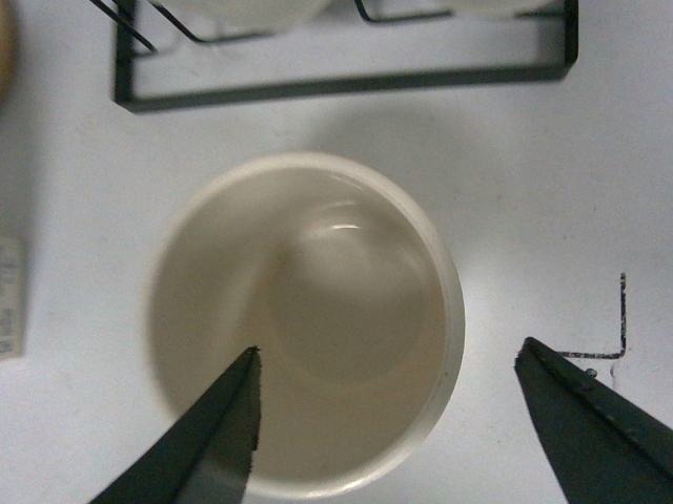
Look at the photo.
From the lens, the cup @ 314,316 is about 7.9 inches away.
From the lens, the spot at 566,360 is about 3.5 inches away.
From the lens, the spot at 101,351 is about 9.1 inches away.
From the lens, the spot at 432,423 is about 4.3 inches away.
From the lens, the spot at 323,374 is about 7.8 inches away.
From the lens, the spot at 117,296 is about 9.1 inches away.
